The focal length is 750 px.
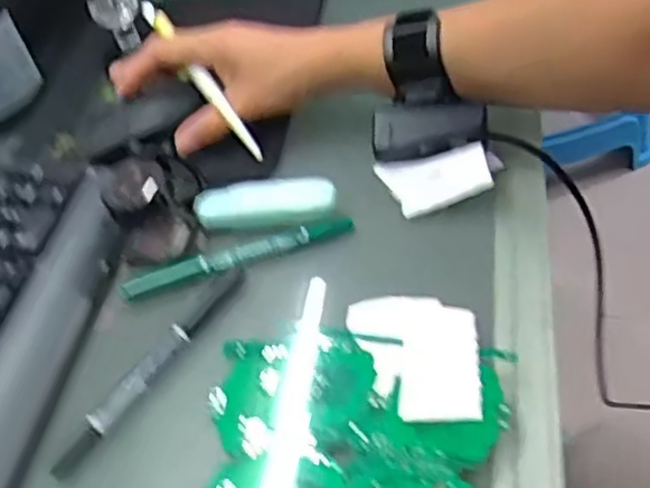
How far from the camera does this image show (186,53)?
0.501 metres

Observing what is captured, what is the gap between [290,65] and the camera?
490mm

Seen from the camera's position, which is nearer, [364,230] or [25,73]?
[364,230]

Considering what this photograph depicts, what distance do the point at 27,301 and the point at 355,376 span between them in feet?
0.630

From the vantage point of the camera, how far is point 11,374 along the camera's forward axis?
1.307 ft

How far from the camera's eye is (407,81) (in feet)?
1.530

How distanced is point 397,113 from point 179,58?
154 mm

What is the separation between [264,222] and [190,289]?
0.060 m

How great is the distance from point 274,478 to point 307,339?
7.3 centimetres

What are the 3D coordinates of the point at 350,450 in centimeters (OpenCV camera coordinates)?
(1.2, 9.4, 34.8)

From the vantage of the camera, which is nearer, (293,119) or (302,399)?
(302,399)

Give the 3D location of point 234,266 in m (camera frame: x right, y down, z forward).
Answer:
(-0.052, 0.013, 0.439)

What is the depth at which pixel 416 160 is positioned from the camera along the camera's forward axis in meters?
0.458

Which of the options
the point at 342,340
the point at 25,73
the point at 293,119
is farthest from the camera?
the point at 25,73

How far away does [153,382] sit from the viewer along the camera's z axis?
39.4cm

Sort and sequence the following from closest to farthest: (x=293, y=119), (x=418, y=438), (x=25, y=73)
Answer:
(x=418, y=438)
(x=293, y=119)
(x=25, y=73)

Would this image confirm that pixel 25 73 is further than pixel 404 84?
Yes

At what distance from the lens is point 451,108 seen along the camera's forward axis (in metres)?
0.460

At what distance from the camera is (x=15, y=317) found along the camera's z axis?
42.2 cm

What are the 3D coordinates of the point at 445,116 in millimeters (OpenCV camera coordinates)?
(75, -79, 457)

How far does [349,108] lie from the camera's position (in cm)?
49.6

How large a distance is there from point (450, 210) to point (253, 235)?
120 mm

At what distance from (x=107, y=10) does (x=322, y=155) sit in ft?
0.679
